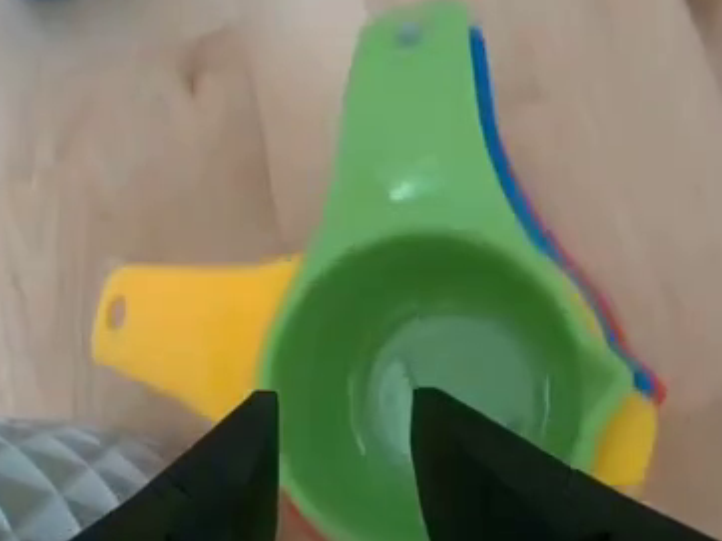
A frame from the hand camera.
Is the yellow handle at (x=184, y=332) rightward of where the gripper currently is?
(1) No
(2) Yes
(1)
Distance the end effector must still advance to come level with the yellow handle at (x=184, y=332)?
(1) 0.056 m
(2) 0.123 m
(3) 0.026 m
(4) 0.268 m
(1)
